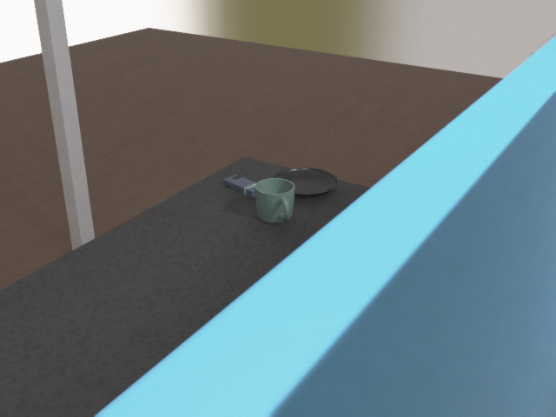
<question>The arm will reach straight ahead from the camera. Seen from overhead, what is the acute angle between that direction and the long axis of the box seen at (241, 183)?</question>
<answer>roughly 46°</answer>
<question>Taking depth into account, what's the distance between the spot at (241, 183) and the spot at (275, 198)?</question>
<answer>roughly 7 inches</answer>
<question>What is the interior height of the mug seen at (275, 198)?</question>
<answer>roughly 2 inches</answer>
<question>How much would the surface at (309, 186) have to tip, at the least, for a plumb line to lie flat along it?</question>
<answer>roughly 90°</answer>
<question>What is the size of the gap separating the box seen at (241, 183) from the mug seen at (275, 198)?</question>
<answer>roughly 2 inches</answer>
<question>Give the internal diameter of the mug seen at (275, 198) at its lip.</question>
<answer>roughly 3 inches</answer>
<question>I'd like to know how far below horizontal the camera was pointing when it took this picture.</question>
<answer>roughly 26°</answer>
